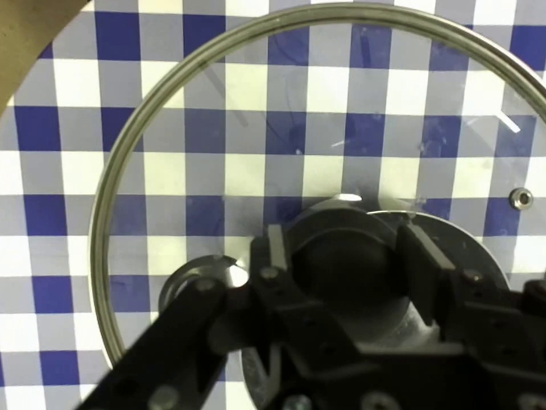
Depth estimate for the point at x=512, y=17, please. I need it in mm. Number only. 420
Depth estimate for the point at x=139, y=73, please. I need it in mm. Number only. 406
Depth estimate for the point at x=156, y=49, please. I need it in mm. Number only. 402
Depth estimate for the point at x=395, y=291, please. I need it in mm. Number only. 156
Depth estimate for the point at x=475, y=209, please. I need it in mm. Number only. 427
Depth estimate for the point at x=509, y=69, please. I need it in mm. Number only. 196
